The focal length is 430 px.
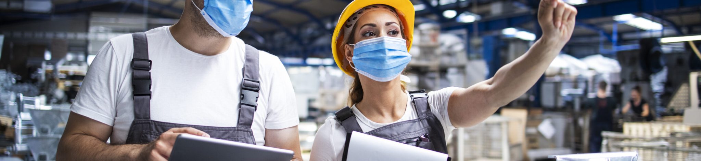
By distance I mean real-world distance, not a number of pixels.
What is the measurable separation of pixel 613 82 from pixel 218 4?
6140mm

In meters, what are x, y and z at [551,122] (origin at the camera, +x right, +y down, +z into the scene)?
(3.32, 0.69, 7.05)

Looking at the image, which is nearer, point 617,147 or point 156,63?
point 156,63

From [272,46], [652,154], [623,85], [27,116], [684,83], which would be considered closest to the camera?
[652,154]

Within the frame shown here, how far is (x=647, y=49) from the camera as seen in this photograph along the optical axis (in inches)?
206

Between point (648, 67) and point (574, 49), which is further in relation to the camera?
point (574, 49)

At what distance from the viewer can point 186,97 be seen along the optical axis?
4.69ft

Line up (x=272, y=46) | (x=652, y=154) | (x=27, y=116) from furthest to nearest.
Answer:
(x=272, y=46), (x=27, y=116), (x=652, y=154)

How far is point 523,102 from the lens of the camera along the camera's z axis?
8.13 metres

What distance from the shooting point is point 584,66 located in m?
6.77

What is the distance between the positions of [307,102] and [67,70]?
15.4 ft

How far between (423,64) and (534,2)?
2.81 m

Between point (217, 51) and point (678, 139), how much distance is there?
364 cm

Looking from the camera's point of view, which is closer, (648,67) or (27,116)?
(27,116)

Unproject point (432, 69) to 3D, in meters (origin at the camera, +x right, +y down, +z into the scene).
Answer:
(1.32, -0.17, 6.89)

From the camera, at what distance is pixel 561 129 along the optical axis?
23.1 ft

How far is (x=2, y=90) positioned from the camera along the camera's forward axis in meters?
3.68

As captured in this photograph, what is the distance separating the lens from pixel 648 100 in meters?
5.11

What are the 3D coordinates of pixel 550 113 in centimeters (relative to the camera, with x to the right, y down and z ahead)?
(349, 58, 744)

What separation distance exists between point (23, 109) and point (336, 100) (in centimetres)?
501

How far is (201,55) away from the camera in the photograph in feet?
4.90

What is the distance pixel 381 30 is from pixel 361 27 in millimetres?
76

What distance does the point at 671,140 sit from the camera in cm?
342
